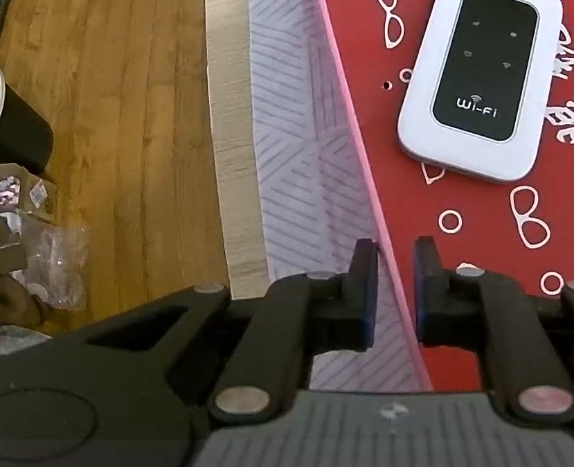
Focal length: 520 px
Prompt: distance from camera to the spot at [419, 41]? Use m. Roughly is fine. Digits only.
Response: 0.21

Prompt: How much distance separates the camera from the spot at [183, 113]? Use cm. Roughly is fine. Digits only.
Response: 105

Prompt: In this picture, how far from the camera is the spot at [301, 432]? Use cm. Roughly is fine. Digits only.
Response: 6

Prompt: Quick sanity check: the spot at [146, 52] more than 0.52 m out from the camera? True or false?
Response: True.

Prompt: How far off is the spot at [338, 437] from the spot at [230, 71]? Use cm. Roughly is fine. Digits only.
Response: 23

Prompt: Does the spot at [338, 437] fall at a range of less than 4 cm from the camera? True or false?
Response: False.

